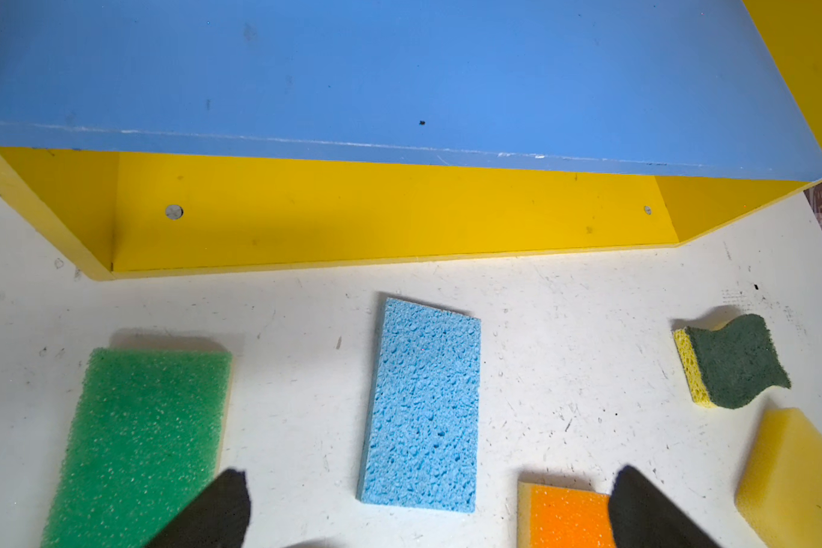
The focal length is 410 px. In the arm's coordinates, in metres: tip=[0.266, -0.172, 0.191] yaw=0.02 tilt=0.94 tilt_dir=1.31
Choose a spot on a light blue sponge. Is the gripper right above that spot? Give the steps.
Light blue sponge: at (419, 471)
Spot straight below the gripper: (317, 465)
Offset right in the image ≈ 0.062 m
Offset up in the image ≈ -0.003 m
Image right, in the arm's axes = (cos(yaw), sin(yaw)) = (cos(0.02), sin(0.02)) = (1.000, 0.020)
Image up, in the arm's axes = (-sin(yaw), cos(yaw)) = (-0.020, 1.000)
Move = offset right × image right + offset up × image up = 0.062 × (1.000, 0.020) + (-0.003) × (-0.020, 1.000) = (0.062, -0.002) m
New position = tip + move = (0.266, -0.172) + (0.062, -0.002) = (0.328, -0.174) m
Length of the move = √(0.062² + (-0.002)²) = 0.062 m
Lined up (within 0.02 m)? 0.062 ≥ 0.02, so no
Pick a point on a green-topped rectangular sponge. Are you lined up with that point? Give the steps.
Green-topped rectangular sponge: at (142, 451)
Spot straight below the gripper: (317, 465)
Offset right in the image ≈ -0.090 m
Offset up in the image ≈ 0.008 m
Image right, in the arm's axes = (cos(yaw), sin(yaw)) = (cos(0.02), sin(0.02)) = (1.000, 0.020)
Image up, in the arm's axes = (-sin(yaw), cos(yaw)) = (-0.020, 1.000)
Move = offset right × image right + offset up × image up = -0.090 × (1.000, 0.020) + 0.008 × (-0.020, 1.000) = (-0.090, 0.006) m
New position = tip + move = (0.266, -0.172) + (-0.090, 0.006) = (0.176, -0.166) m
Length of the move = √((-0.090)² + 0.006²) = 0.090 m
Lined up (within 0.02 m)? 0.090 ≥ 0.02, so no
